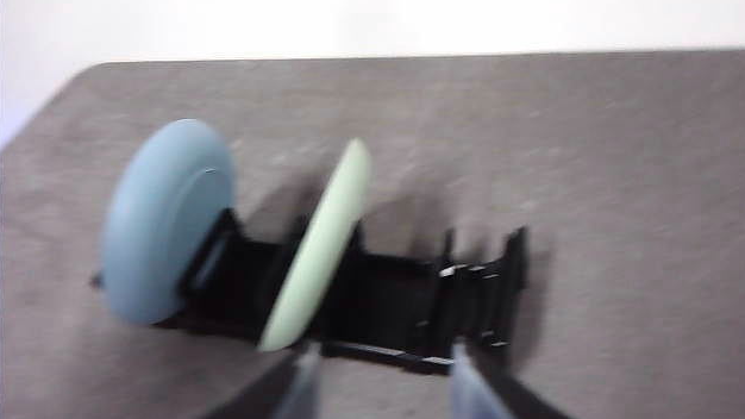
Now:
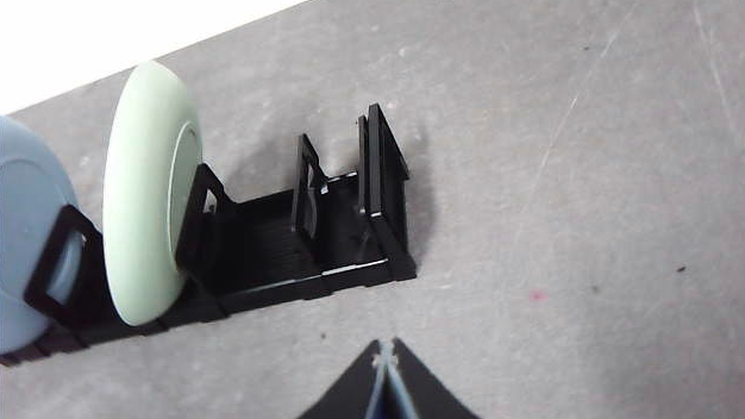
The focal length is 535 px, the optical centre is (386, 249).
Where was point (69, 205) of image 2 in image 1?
[228, 208]
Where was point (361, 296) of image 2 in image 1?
[452, 388]
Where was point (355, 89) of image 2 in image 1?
[499, 173]
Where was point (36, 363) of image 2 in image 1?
[162, 328]
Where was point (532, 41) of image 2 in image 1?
[681, 193]
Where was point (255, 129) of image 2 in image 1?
[396, 176]
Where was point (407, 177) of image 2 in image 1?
[524, 287]
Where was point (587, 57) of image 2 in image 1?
[728, 234]
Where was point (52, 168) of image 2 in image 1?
[228, 176]
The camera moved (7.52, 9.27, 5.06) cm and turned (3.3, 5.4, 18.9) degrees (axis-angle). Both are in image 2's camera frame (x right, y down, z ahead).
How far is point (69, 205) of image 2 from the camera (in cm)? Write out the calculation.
Same point in image 1: (228, 208)
Lens distortion: small
With the camera's turn undone = (228, 208) rotated by (-3.3, -5.4, -18.9) degrees = (172, 301)
Disparity in x = 172 - 69 = 103 px
Pixels from centre = 172 - 386 = -214 px
Depth = (focal length · move right - pixels from centre · move ahead) / disparity = (535 · 7.52 - (-214) · 5.06) / 103 = (4023.2 - (-1082.84)) / 103 = 5106.04 / 103 = 49.6 cm
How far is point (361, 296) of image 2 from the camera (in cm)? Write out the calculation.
Same point in image 1: (452, 388)
Lens distortion: small
With the camera's turn undone = (452, 388) rotated by (-3.3, -5.4, -18.9) degrees = (449, 398)
Disparity in y = 398 - 296 = 102 px
Pixels from centre = 398 - 249 = 149 px
Depth = (focal length · move down - pixels from centre · move ahead) / disparity = (535 · 9.27 - 149 · 5.06) / 102 = (4959.45 - 753.94) / 102 = 4205.51 / 102 = 41.2 cm
